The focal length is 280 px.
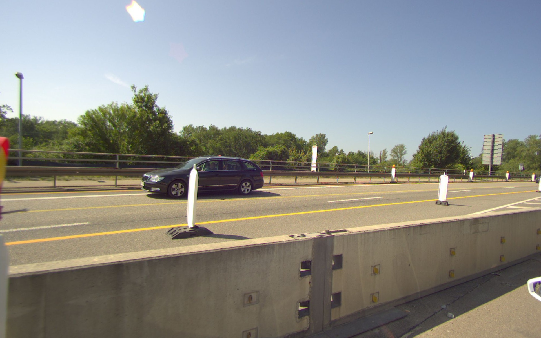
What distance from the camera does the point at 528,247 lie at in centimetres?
501

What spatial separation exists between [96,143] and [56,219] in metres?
10.4

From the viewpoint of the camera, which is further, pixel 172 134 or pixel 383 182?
pixel 383 182

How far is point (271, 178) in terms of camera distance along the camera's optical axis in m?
11.9

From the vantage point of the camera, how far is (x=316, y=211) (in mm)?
8254

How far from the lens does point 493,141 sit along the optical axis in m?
48.9

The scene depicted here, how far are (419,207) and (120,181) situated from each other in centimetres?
1272

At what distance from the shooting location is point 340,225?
22.2ft

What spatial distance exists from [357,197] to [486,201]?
627 centimetres

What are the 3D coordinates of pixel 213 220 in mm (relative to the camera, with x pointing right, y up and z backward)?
(-1419, -1140, -6615)

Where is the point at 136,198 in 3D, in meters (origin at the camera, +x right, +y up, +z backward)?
(-4.57, -0.87, -9.29)

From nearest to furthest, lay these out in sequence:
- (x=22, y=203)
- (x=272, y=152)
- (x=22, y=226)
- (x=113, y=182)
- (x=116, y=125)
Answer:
(x=22, y=226)
(x=22, y=203)
(x=113, y=182)
(x=116, y=125)
(x=272, y=152)

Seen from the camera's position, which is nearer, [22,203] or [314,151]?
[22,203]

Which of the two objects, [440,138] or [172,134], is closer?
[172,134]

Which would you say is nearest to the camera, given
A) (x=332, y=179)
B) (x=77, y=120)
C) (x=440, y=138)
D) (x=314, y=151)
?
(x=77, y=120)

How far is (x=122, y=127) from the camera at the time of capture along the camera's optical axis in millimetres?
16709

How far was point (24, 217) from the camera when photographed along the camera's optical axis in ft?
20.2

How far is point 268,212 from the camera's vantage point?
789 centimetres

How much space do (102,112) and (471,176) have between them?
40.4 meters

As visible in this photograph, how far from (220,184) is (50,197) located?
17.2 feet

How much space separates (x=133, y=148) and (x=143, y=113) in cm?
204

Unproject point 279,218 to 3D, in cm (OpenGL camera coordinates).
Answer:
(19, -120, -733)

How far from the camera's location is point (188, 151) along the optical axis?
728 inches
